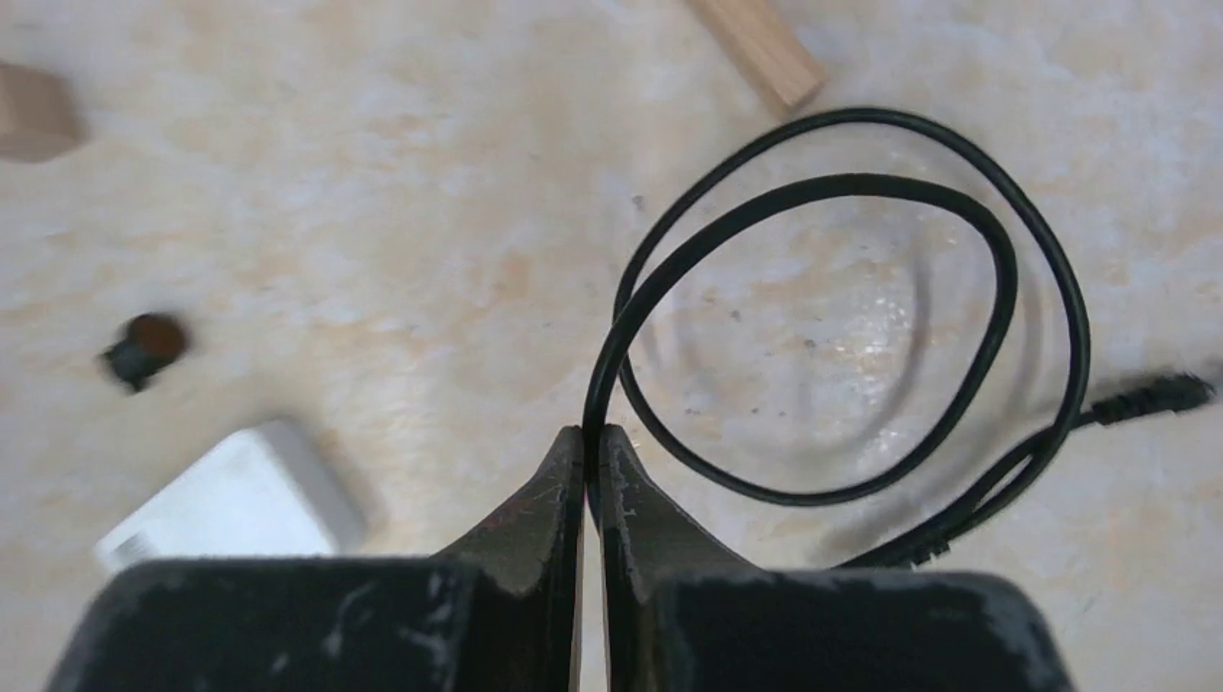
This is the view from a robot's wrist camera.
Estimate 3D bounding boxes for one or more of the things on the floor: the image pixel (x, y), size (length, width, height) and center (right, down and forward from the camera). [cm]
small black cylindrical part: [150, 342]; [3.8, 2.2, 2.0]; [-20.5, 0.3, 27.2] cm

